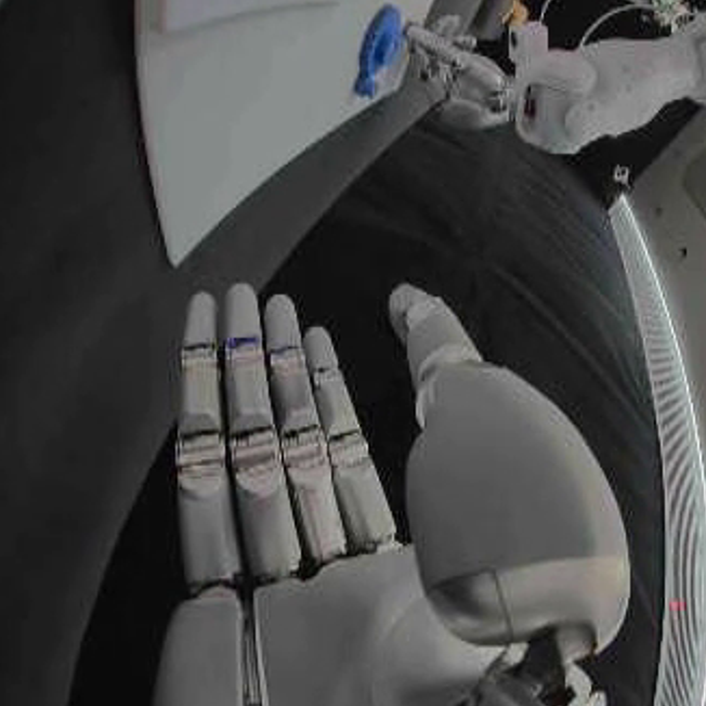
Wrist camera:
**Ranking pixel 410,98 and pixel 234,217 by distance from the camera, which comes out farther?**
pixel 410,98

**Ranking pixel 607,150 and pixel 548,330 by distance from the camera, which comes out farther?**
pixel 607,150

**Ranking pixel 475,148 and pixel 336,128 by distance from the camera, which comes out farther?**
pixel 475,148

**Compute the depth of pixel 620,178 in camera coordinates. In millimeters, please. No need to be exact.**
approx. 1936 millimetres

**What is the distance between pixel 475,148 and pixel 607,150, measured point to point (millimeters)? No need to be exact.**
approx. 2003 millimetres

**How far from pixel 336,128 is pixel 234,217 (millimeters)? No need to be exact.**
approx. 157 millimetres

